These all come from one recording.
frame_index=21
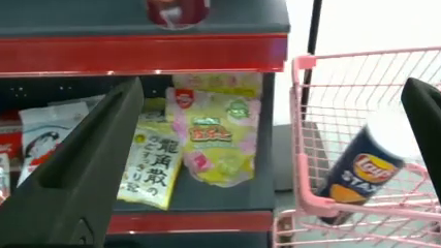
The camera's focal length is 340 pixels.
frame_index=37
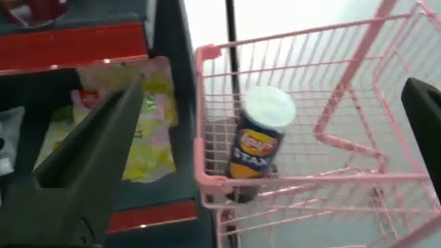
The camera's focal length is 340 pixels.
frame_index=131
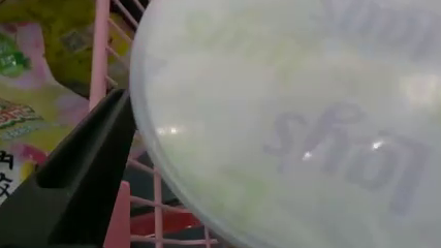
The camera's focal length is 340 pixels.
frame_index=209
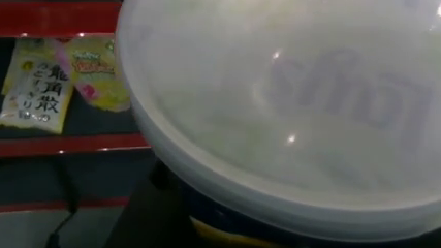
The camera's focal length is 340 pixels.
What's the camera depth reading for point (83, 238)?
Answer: Looks like 1094 millimetres.
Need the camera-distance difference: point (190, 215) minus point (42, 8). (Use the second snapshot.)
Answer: It's 347 millimetres deeper.
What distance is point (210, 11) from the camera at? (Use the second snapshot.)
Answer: Point (210, 11) sits about 1889 millimetres away.
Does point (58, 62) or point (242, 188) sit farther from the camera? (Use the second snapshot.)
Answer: Point (242, 188), by depth.
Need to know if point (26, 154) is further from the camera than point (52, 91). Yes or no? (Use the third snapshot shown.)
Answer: yes
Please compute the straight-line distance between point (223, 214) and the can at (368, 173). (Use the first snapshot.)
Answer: Straight line: 333 millimetres.
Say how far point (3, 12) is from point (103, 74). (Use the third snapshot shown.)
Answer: Around 207 millimetres.
